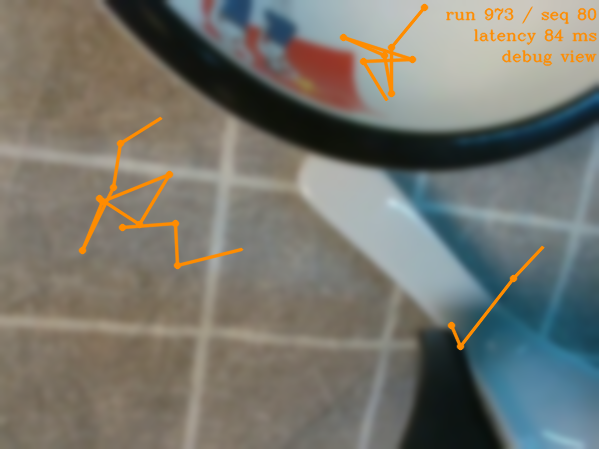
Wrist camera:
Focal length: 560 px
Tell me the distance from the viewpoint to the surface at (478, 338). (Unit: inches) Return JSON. {"result_in": 5.7}
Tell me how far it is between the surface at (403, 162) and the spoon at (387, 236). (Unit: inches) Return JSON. {"result_in": 2.2}
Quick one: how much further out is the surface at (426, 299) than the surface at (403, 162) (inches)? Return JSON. {"result_in": 2.4}
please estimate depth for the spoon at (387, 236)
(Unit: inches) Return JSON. {"result_in": 5.4}
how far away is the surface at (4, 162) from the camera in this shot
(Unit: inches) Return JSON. {"result_in": 4.8}
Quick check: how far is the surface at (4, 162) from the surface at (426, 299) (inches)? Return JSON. {"result_in": 3.9}
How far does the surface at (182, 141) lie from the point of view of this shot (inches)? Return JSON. {"result_in": 5.0}
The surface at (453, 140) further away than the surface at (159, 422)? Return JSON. {"result": false}
